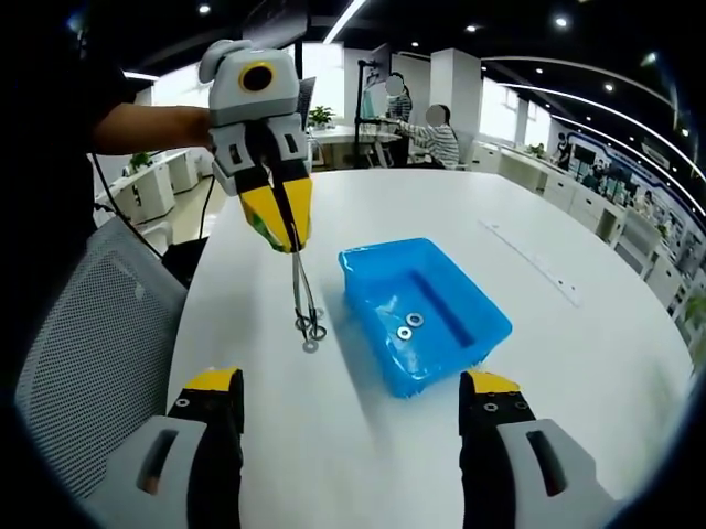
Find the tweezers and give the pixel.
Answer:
[300, 287]

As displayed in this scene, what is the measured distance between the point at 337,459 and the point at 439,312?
0.627 feet

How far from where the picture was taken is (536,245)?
0.402 m

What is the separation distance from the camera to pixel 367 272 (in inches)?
11.31

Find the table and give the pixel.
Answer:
(574, 376)

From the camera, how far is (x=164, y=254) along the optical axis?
69.6 centimetres

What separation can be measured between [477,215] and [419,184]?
230mm

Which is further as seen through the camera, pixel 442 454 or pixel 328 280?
pixel 328 280

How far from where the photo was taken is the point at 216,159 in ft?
0.447

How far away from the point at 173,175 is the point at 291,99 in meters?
4.261

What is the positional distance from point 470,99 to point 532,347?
4791 mm

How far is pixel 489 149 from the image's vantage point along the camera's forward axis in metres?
2.519

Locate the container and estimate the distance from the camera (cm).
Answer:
(375, 266), 28.6 cm

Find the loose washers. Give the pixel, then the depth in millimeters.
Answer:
(317, 332), 234 millimeters

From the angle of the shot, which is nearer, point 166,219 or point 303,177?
point 303,177

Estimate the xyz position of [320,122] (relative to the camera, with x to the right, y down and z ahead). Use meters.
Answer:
(-0.460, -1.964, 2.652)

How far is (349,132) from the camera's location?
85.93 inches

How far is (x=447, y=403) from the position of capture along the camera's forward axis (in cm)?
17.1

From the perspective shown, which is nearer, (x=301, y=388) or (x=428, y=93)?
(x=301, y=388)

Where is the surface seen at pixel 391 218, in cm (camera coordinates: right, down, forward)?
(7.2, -10.2, 45.5)

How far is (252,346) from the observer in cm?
21.6
